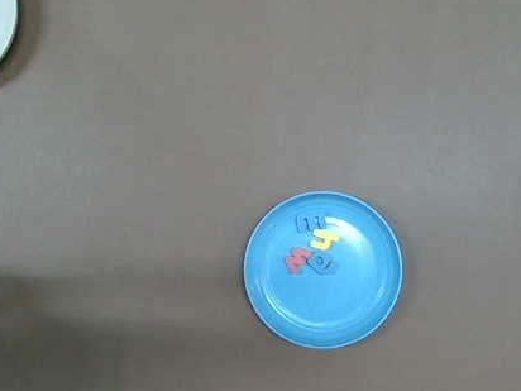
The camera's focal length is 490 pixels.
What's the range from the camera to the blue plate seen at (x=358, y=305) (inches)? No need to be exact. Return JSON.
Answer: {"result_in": 25}
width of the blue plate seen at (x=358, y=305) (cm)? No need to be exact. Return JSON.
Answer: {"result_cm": 20}
